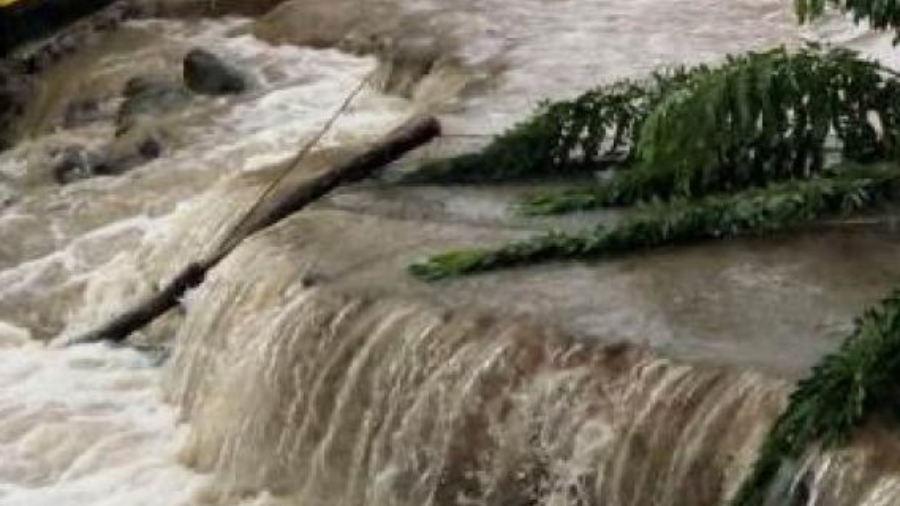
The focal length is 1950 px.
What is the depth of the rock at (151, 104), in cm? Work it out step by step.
Endpoints: (115, 116), (188, 92)
Physical size ≈ 38.1 cm
Size in the image = √((188 − 115)² + (116 − 92)²) = 77 px
Distance from the camera = focal length × physical size ÷ size in the image = 1950 × 38.1 ÷ 77 = 964.9 cm
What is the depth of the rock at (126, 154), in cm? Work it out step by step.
Endpoints: (95, 167), (163, 141)
Physical size ≈ 33.4 cm
Size in the image = √((163 − 95)² + (167 − 141)²) = 73 px
Distance from the camera = focal length × physical size ÷ size in the image = 1950 × 33.4 ÷ 73 = 892.2 cm
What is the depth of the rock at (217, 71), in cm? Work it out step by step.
Endpoints: (181, 71), (252, 80)
Physical size ≈ 35.7 cm
Size in the image = √((252 − 181)² + (80 − 71)²) = 72 px
Distance from the camera = focal length × physical size ÷ size in the image = 1950 × 35.7 ÷ 72 = 966.9 cm
